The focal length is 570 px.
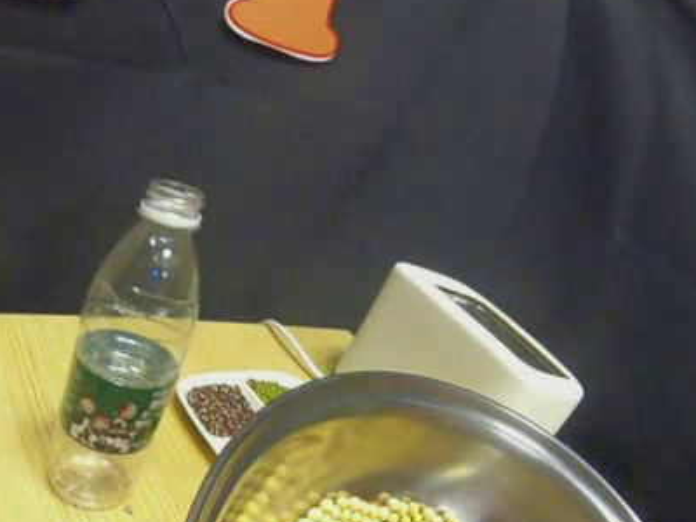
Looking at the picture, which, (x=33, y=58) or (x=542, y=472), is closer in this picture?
(x=542, y=472)

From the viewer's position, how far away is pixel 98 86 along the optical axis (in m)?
0.526

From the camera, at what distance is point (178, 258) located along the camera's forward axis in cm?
27.4

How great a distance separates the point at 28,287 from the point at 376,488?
0.473 metres

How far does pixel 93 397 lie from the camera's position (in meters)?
0.265

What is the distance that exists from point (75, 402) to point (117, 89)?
1.359ft

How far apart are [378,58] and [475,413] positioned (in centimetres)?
61.1

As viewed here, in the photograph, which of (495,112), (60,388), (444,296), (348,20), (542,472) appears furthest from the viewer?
(495,112)

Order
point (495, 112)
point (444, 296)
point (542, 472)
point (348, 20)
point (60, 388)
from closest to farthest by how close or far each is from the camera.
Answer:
point (542, 472)
point (60, 388)
point (444, 296)
point (348, 20)
point (495, 112)

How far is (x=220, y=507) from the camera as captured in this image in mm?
142

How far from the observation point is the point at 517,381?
424 millimetres

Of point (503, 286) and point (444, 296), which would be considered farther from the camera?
point (503, 286)

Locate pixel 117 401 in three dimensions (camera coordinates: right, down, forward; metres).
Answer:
(-0.121, 0.084, 0.266)

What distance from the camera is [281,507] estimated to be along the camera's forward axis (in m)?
0.204

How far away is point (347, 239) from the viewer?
822 millimetres

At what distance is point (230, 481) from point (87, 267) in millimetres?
499

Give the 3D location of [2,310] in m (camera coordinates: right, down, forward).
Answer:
(-0.374, 0.051, 0.522)

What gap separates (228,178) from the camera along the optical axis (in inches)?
26.00

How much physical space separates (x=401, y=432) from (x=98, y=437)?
0.169m

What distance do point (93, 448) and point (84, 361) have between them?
0.208 feet

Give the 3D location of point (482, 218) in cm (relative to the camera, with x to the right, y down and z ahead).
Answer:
(23.7, -9.1, 94.1)

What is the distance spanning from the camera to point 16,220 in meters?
0.505

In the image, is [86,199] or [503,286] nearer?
[86,199]
